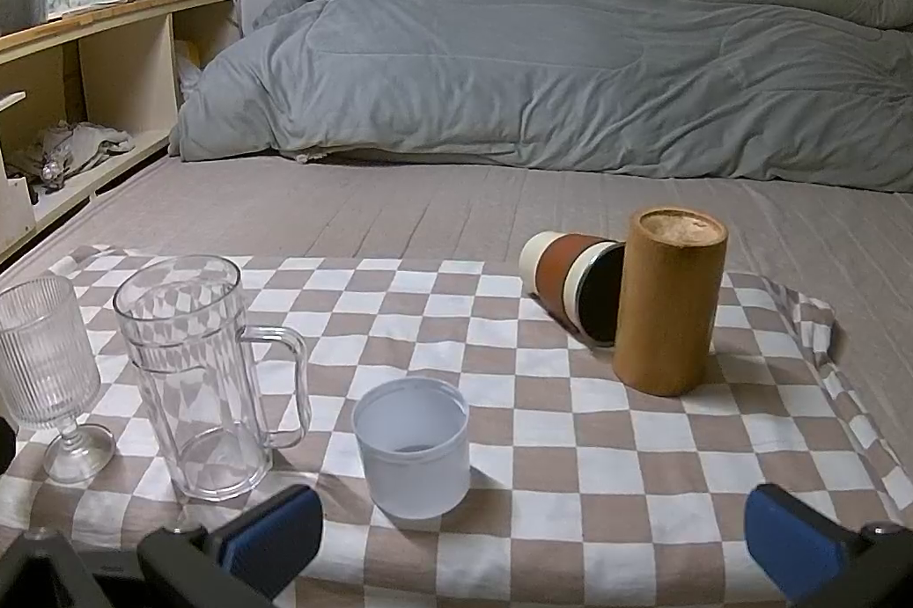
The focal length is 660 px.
**I need the width of the frosted tumbler at (409, 425). [inches] Leave out the unit.**
2.3

**how far away is the brown-and-white checked cloth from the camera in this shot
[inches] Leave out the unit.**
13.8

**What's the real length of the frosted tumbler at (409, 425), longest dimension (inches)? Leave out the unit.**
3.3

**How far from the frosted tumbler at (409, 425) is the brown-and-white checked cloth at (595, 540) (inches)? Leave out the unit.**
5.0

